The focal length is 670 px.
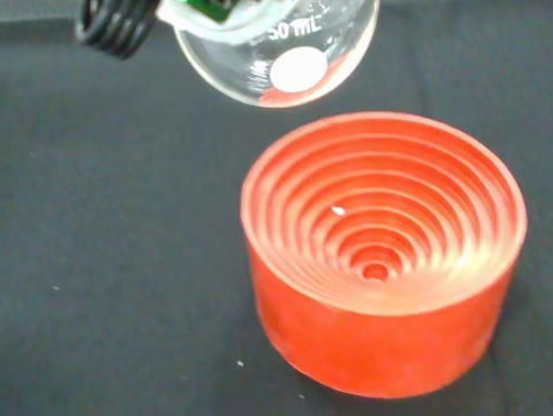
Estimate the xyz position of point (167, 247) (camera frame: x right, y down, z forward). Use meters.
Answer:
(-0.047, 0.017, 0.291)

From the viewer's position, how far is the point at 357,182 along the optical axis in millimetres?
259

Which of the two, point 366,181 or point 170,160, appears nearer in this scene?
point 366,181

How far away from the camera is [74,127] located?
0.351m

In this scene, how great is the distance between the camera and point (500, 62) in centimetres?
37.1

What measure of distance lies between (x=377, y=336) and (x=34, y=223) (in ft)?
0.567

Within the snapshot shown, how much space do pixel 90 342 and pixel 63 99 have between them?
0.162 meters

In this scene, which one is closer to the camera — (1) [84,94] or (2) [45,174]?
(2) [45,174]

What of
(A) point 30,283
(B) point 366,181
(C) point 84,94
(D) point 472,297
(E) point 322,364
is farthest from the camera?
(C) point 84,94

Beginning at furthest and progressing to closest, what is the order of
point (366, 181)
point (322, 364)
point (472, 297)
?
point (366, 181)
point (322, 364)
point (472, 297)

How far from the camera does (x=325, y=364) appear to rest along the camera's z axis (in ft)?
0.744

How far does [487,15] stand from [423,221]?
20.4 cm

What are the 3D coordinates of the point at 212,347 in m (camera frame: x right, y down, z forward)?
(-0.024, 0.053, 0.254)

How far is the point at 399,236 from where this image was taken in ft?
0.847

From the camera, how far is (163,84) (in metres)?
0.374

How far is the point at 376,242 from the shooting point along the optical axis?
261 mm

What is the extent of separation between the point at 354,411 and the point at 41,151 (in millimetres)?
205

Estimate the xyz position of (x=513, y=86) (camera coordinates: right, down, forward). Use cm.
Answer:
(12.4, -6.4, 35.5)

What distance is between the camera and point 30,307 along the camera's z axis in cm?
27.2

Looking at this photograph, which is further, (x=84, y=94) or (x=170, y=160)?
(x=84, y=94)

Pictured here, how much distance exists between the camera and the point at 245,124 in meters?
0.345

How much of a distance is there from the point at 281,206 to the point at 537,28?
0.232 meters

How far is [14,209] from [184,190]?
7.7 cm
